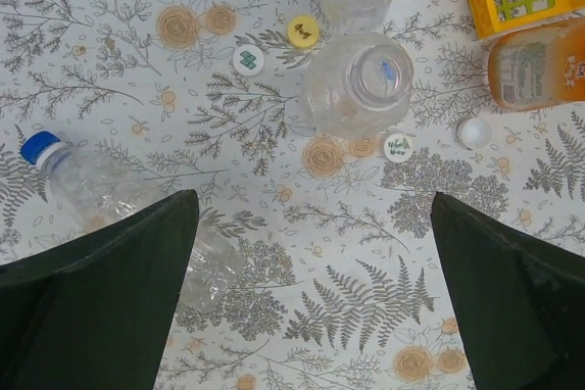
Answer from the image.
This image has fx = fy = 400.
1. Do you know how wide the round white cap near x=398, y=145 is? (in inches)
approximately 1.1 in
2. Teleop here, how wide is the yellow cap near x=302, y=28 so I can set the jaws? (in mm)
approximately 29 mm
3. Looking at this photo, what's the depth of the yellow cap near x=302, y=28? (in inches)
approximately 14.3 in
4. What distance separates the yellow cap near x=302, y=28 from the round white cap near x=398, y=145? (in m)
approximately 0.140 m
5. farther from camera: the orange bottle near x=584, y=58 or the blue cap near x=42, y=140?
the blue cap
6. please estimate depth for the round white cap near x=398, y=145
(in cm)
approximately 37.7 cm
